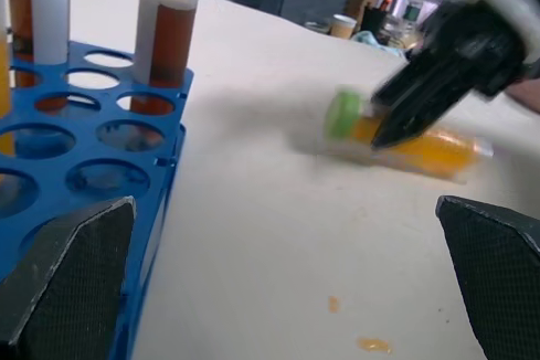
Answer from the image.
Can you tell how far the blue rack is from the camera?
16.4cm
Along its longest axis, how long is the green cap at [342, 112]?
3.5cm
